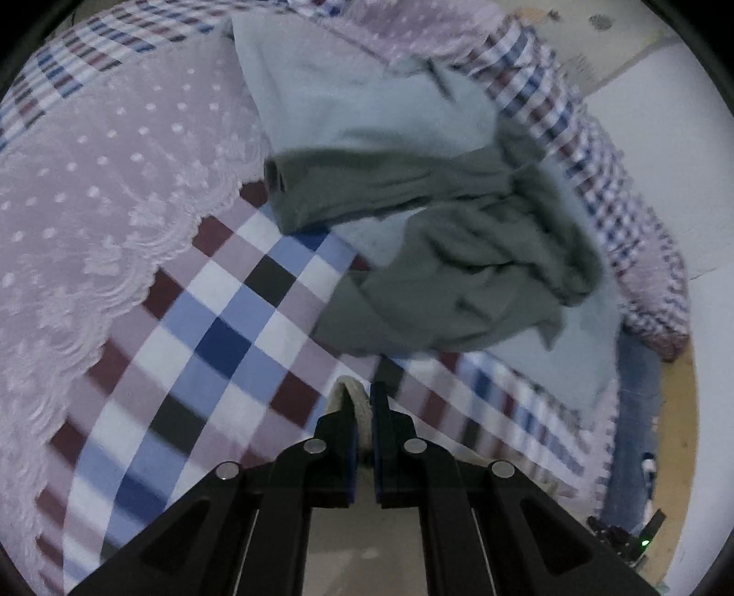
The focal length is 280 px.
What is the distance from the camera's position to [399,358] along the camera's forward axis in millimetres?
192

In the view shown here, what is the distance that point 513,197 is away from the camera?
29.1 cm

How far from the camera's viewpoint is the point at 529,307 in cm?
27.4

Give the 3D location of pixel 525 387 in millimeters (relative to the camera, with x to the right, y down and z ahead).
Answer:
(180, 76, 266)

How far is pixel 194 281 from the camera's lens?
0.443 feet

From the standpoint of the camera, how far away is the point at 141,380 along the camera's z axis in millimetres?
104

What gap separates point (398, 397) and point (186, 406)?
132mm

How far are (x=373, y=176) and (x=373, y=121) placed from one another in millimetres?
76

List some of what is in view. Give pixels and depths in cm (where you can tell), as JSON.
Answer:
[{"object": "dark grey-green garment", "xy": [459, 275], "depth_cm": 20.7}, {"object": "beige garment", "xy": [356, 413]}, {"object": "light blue-grey garment", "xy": [358, 105], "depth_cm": 21.6}, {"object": "bedspread", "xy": [220, 316], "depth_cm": 13.8}]

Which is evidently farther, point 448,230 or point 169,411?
point 448,230

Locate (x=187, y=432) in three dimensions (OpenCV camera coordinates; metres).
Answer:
(-0.084, 0.056, 0.110)

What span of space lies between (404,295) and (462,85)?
39.7cm

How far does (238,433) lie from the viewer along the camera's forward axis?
0.413 ft

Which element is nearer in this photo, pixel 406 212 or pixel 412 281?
pixel 412 281

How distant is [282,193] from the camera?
16.3 cm

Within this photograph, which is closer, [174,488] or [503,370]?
[174,488]

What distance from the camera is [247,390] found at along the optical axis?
0.135 m

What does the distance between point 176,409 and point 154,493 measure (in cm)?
4.6
